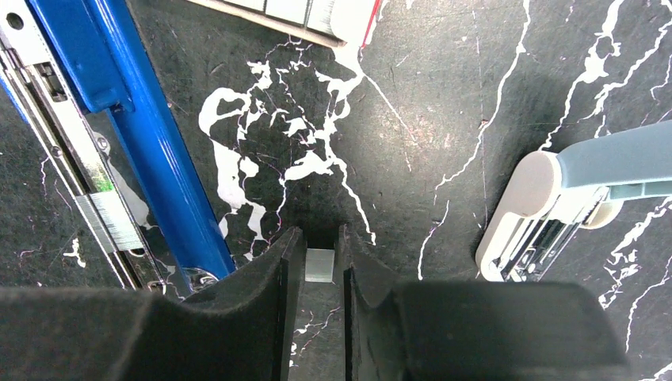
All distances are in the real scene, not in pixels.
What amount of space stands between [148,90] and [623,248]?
8.36 inches

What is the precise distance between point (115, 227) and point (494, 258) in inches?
5.81

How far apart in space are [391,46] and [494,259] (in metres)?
0.100

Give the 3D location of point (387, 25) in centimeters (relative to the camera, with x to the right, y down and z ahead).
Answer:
(1.7, -5.6, 11.4)

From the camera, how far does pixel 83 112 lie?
97mm

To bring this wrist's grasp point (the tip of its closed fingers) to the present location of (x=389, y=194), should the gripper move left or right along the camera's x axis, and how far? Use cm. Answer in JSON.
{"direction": "right", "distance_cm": 3.0}

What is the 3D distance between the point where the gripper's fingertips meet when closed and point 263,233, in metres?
0.024

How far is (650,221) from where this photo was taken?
0.503 ft

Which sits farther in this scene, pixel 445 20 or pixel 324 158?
pixel 324 158

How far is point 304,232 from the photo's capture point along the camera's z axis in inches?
5.95

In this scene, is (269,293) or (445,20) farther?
(445,20)

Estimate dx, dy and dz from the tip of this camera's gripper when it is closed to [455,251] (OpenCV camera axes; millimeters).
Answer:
(63, 9, 9)

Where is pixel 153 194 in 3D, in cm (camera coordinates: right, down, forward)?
(-6.8, 0.0, 12.7)

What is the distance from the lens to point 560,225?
0.442 feet

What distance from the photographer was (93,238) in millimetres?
150

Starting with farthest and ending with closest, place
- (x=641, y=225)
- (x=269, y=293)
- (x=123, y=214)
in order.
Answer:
(x=641, y=225) > (x=123, y=214) > (x=269, y=293)

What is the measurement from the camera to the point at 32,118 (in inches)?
3.71

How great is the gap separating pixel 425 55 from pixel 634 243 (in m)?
0.136

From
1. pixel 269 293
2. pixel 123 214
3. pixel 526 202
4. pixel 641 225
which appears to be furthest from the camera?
pixel 641 225

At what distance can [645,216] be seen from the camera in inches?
5.98

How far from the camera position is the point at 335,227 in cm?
15.1

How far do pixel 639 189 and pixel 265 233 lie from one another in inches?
5.36

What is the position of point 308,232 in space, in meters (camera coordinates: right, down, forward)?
(-0.012, 0.017, 0.151)

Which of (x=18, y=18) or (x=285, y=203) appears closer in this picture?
(x=18, y=18)

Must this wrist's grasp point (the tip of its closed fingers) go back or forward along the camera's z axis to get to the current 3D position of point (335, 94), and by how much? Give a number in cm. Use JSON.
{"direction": "back", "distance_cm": 2.5}

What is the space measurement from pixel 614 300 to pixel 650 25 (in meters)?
0.133

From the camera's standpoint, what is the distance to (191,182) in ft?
0.437
